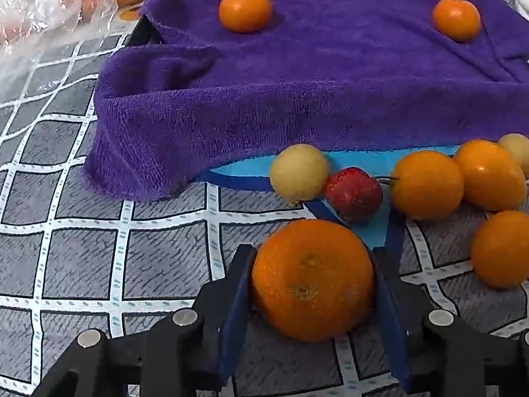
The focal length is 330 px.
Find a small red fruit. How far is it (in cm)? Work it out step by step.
Position in the image: (351, 190)
Edges: (338, 172), (372, 216)
Span in the image = sqrt((372 - 338)**2 + (216 - 172)**2) = 56 px
True span ~ 2.3 cm
Depth = focal length * true span / span in the image = 330 * 2.3 / 56 = 13.6 cm
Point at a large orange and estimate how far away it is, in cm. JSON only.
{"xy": [494, 183], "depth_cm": 13.3}
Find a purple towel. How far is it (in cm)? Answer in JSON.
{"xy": [351, 66], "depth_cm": 20.7}
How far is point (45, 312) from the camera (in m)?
0.093
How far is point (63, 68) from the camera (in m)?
0.196
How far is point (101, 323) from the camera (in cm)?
9.6
